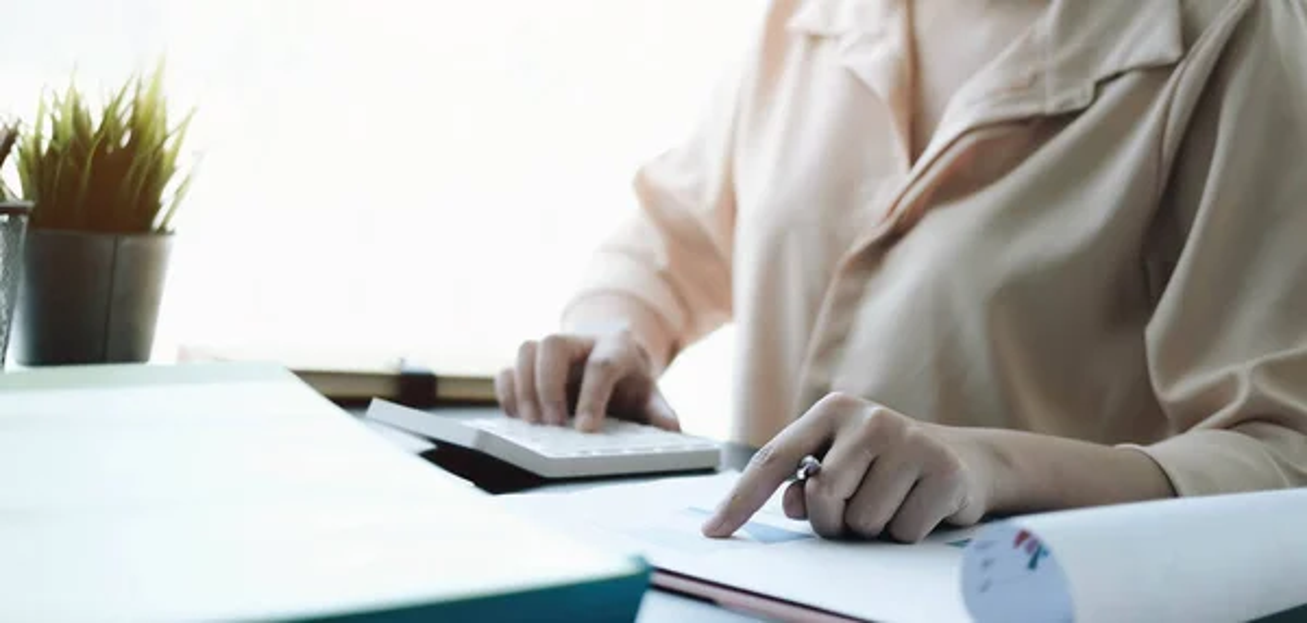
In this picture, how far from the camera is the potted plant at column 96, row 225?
1091 mm
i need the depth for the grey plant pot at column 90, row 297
1084 mm
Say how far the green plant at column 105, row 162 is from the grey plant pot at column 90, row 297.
80 mm
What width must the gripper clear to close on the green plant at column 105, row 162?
96 mm
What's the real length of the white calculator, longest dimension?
181 mm
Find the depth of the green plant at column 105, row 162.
1097 mm
